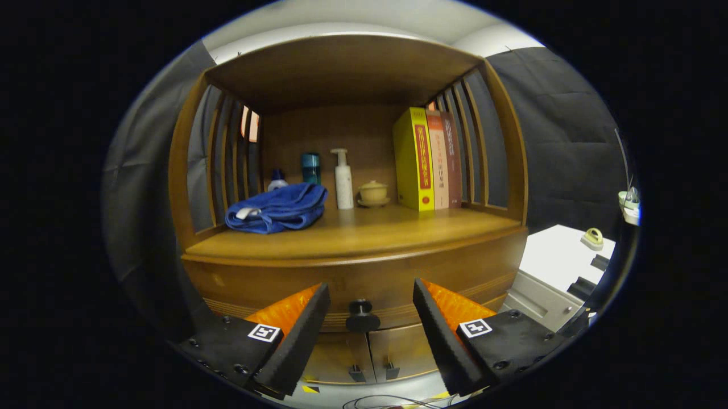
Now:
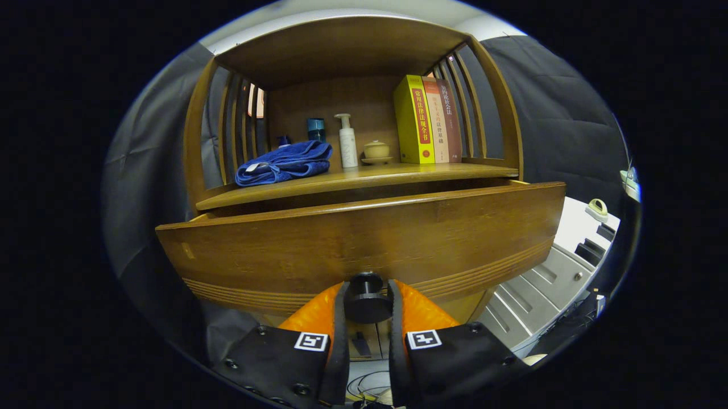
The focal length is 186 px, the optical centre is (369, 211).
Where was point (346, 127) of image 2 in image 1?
[342, 164]
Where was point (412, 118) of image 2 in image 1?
[413, 159]
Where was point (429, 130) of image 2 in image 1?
[430, 173]
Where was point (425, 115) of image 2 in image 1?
[426, 156]
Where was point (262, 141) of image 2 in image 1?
[254, 171]
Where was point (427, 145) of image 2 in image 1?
[428, 190]
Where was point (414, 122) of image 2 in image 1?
[415, 164]
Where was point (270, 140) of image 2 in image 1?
[262, 171]
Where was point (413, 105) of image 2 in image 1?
[415, 144]
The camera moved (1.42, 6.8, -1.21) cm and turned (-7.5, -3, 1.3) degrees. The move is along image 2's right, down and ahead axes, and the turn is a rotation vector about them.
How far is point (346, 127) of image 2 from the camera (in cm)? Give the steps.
Same point in image 1: (342, 164)
Lens distortion: too large to triangulate
Estimated depth ≈ 49.7 cm
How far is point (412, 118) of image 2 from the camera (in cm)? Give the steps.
Same point in image 1: (413, 159)
Lens distortion: too large to triangulate
Estimated depth ≈ 39.6 cm
